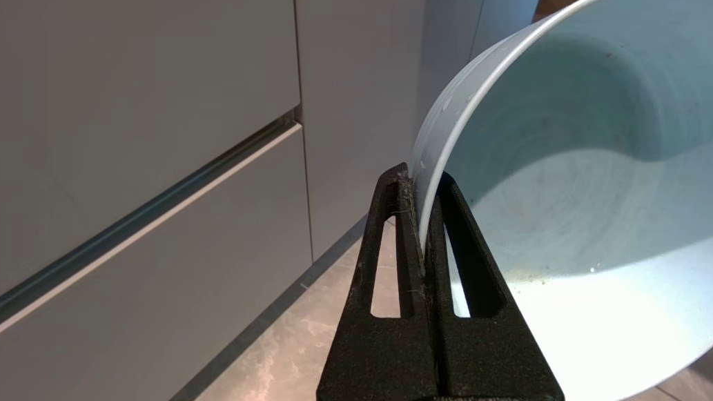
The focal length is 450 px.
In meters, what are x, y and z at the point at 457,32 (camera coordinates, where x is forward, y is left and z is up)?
(0.834, -0.188, 0.316)

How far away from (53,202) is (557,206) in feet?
1.198

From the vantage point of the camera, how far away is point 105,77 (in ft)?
1.133

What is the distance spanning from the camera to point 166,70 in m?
0.385

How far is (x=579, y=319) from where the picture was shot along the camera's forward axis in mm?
194

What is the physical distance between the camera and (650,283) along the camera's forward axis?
191mm

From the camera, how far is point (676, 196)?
188mm

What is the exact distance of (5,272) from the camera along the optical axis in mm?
355

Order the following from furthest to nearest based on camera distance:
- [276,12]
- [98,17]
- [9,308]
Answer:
[276,12] → [9,308] → [98,17]

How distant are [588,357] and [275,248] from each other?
0.541m

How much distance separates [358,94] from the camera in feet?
2.145

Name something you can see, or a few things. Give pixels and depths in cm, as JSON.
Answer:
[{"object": "dish", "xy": [624, 210], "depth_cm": 20.2}]

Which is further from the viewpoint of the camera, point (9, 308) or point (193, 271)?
point (193, 271)

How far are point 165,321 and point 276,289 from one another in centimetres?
22.3

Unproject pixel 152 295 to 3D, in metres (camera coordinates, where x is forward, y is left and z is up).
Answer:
(0.502, 0.226, -0.105)

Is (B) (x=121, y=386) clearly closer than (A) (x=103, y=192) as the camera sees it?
No

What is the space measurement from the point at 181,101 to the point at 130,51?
0.221 ft

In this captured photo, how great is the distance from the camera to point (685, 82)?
165mm
